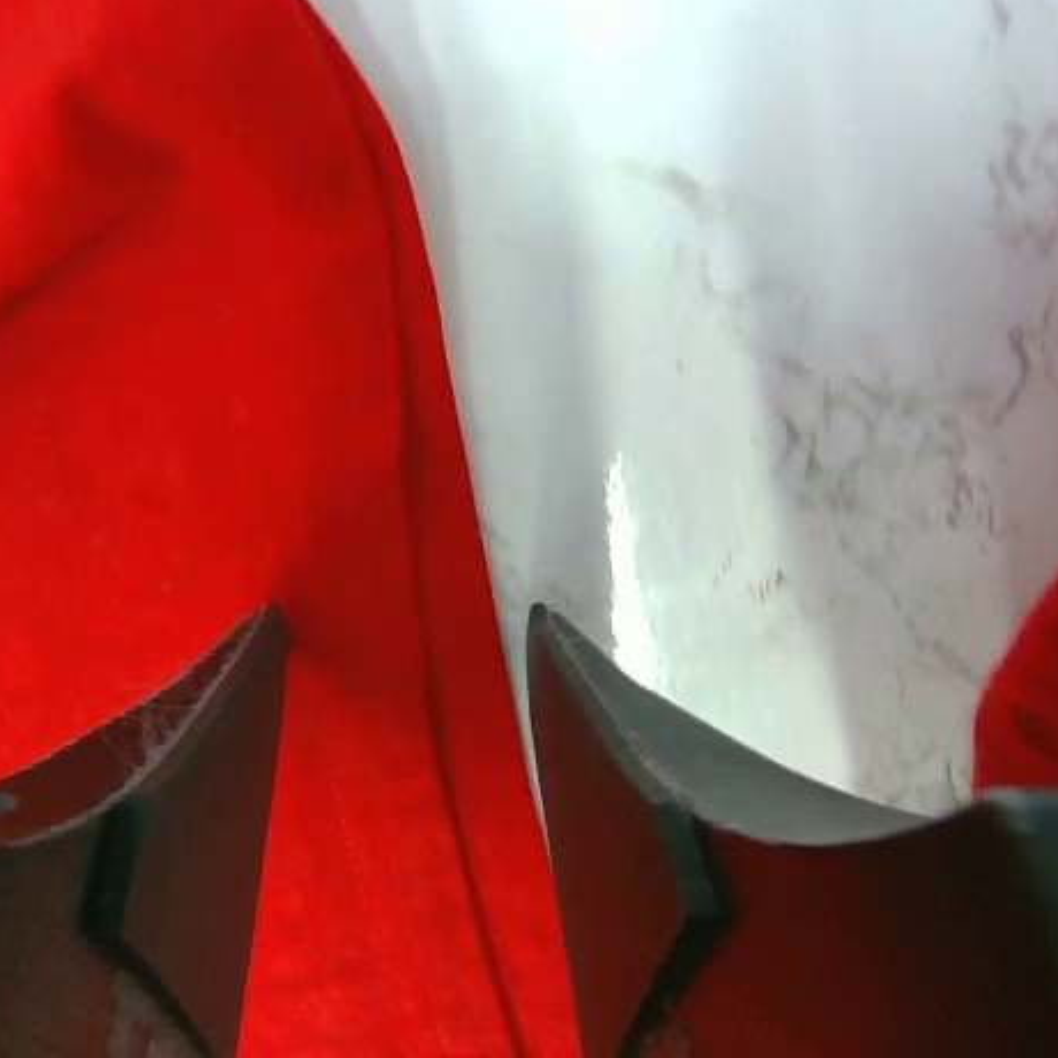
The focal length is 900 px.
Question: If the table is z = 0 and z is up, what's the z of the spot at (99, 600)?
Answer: Relative to the table, the height of the spot at (99, 600) is 0.0 centimeters.

